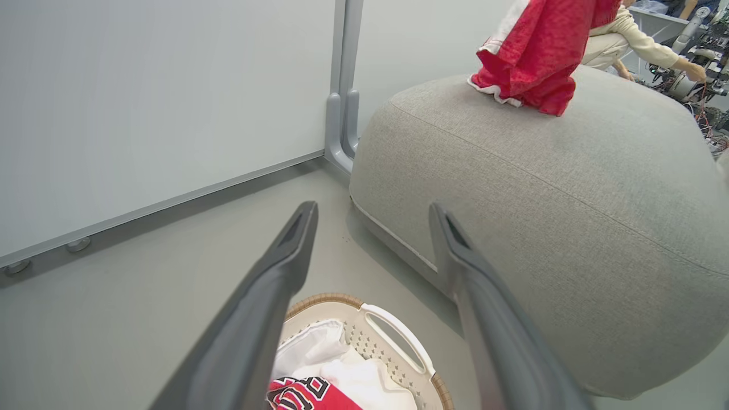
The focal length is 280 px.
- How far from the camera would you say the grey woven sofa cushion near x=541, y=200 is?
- 33.4 cm.
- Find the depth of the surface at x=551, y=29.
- 35.2 cm.
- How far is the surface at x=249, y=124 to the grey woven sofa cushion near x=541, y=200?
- 54.8 cm.
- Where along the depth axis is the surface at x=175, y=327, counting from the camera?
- 43.7 cm.
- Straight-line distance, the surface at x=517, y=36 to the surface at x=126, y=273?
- 74.9 cm.
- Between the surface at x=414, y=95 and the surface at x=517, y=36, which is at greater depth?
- The surface at x=414, y=95.
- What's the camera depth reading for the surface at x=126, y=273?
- 49.3 cm.
